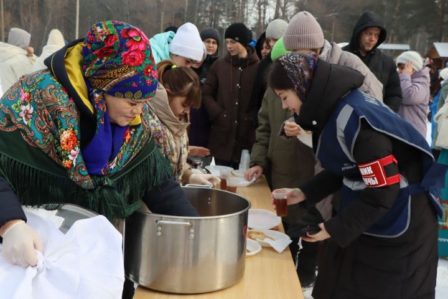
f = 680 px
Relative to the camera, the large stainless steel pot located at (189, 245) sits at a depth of 199.2 cm.
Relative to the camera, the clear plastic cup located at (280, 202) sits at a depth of 254.6 cm.
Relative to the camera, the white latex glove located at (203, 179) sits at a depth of 280.3 cm.
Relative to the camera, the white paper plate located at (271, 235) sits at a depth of 253.1 cm.
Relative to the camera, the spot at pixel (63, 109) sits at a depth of 191.3 cm.
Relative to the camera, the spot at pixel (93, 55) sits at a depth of 194.8 cm.
